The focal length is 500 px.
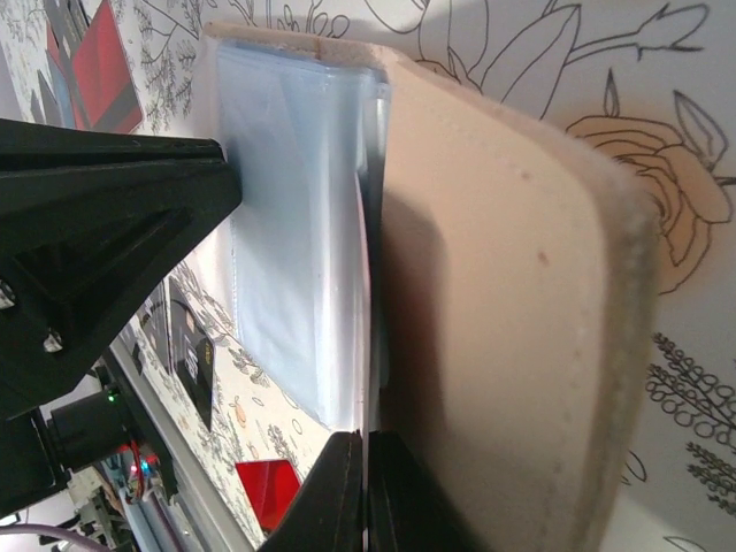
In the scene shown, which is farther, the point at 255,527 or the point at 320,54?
the point at 255,527

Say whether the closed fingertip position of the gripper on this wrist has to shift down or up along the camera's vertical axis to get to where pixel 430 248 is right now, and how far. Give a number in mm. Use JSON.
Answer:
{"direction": "up", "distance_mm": 40}

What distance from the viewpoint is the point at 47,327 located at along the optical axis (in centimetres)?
13.1

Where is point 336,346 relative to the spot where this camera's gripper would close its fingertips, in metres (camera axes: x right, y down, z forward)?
(-0.009, -0.017, 0.029)

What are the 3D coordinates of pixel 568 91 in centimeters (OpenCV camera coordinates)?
(2.9, -2.6, 7.1)

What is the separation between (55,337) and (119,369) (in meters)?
0.39

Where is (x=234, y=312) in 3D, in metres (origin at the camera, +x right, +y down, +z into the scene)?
(-0.051, 0.014, 0.189)

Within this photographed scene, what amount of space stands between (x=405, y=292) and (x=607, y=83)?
0.158 feet

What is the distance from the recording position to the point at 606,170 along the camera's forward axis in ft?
0.22

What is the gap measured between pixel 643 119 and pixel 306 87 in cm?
6.7

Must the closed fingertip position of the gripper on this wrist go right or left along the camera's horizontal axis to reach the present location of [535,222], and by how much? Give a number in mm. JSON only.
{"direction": "right", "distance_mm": 22}

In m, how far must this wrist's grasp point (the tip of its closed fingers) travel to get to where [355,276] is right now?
0.04

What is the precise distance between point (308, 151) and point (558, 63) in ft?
0.18

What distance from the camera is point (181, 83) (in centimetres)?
17.7

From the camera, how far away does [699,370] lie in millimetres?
68

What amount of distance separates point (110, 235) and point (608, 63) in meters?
0.13

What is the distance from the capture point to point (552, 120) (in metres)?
0.07

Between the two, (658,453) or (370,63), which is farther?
(370,63)

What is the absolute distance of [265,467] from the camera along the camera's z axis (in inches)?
8.99

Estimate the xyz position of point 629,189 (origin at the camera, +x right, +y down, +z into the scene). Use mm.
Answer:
(34, -11, 64)

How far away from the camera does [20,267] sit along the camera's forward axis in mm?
126

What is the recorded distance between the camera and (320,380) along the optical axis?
0.13 metres

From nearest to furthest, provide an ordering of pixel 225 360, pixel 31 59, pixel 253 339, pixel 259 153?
pixel 259 153 < pixel 253 339 < pixel 225 360 < pixel 31 59

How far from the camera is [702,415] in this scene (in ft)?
0.23

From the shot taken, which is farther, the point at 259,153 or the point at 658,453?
the point at 259,153

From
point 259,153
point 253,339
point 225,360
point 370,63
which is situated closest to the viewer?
point 370,63
